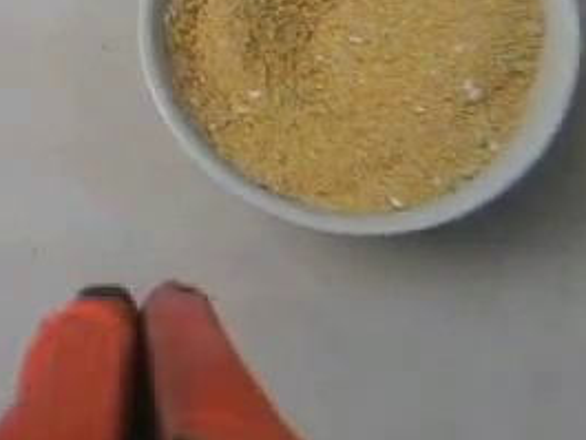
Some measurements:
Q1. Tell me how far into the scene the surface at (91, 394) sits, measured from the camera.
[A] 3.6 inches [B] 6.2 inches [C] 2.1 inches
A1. A

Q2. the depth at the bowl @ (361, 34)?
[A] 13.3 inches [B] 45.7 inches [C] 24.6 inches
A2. A

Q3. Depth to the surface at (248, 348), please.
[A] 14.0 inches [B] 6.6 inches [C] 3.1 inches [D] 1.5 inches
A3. A

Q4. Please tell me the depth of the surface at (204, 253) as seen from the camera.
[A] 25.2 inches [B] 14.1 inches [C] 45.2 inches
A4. B

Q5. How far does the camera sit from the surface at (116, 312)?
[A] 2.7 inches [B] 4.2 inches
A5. B

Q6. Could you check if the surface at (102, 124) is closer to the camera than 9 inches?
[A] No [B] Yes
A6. A

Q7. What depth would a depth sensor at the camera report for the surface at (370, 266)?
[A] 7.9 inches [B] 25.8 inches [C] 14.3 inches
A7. C

